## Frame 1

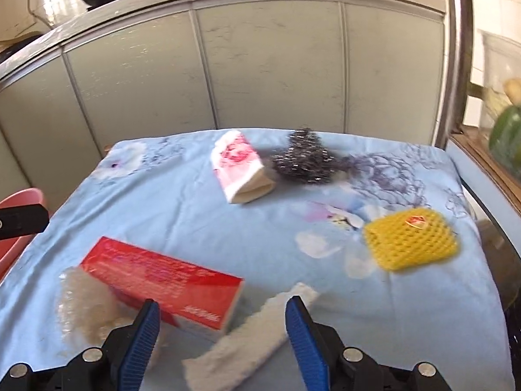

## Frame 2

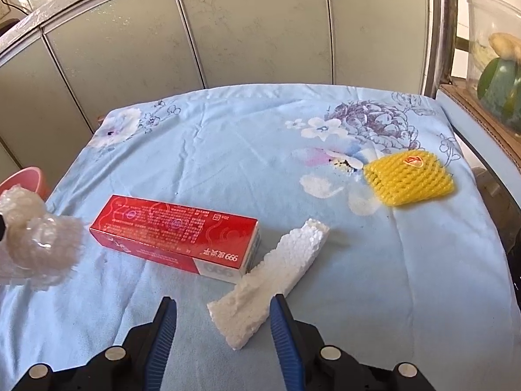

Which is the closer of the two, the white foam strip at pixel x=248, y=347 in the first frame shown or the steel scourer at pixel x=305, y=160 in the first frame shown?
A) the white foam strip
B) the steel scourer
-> A)
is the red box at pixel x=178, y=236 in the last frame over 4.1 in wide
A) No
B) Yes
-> A)
